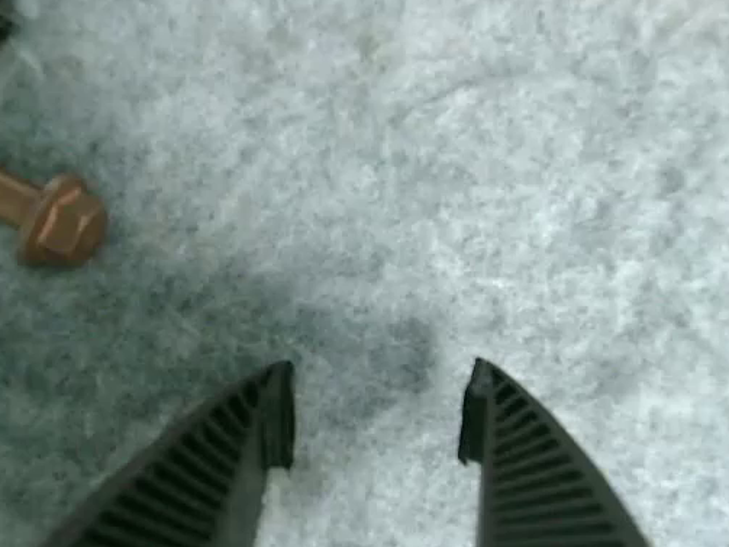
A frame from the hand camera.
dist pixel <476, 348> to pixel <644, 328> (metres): 0.036
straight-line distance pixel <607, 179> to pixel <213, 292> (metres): 0.087
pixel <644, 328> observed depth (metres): 0.140
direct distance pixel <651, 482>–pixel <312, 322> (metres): 0.077
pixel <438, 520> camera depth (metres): 0.134
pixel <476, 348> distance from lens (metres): 0.137
